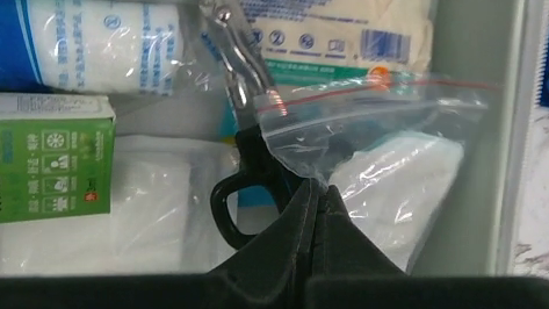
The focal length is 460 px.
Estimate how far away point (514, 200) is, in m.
0.176
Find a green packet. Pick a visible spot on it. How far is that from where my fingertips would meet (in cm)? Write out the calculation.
Where the fingertips would meet: pixel (322, 195), depth: about 14.9 cm
Green packet: pixel (41, 149), depth: about 13.5 cm
Ahead = object depth - fingertip depth = 13.5 - 14.9 = -1.4 cm
Right of the fingertips: about -8.4 cm
Down from the fingertips: about -1.5 cm
Distance = sqrt(ahead^2 + right^2 + down^2) = sqrt((-1.4)^2 + (-8.4)^2 + (-1.5)^2) = 8.6 cm
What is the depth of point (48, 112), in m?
0.136
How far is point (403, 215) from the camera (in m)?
0.185
